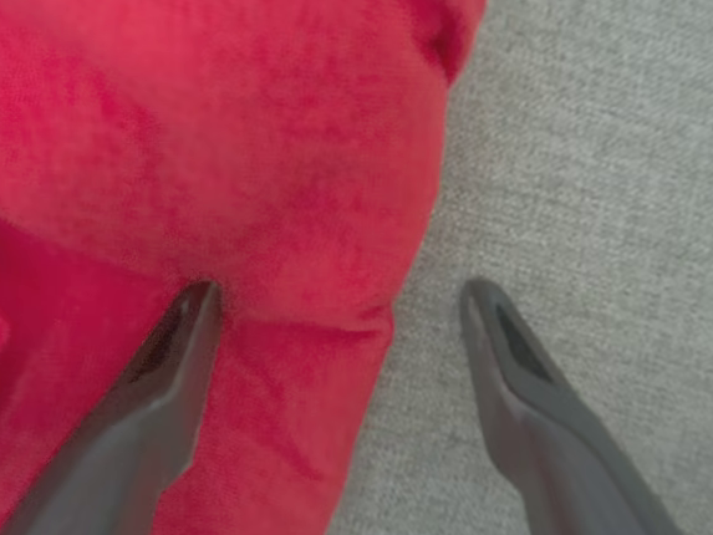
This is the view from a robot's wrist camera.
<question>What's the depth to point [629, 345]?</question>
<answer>~0.100 m</answer>
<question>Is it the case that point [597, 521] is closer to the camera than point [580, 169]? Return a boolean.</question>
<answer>true</answer>
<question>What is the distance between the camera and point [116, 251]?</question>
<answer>~0.096 m</answer>
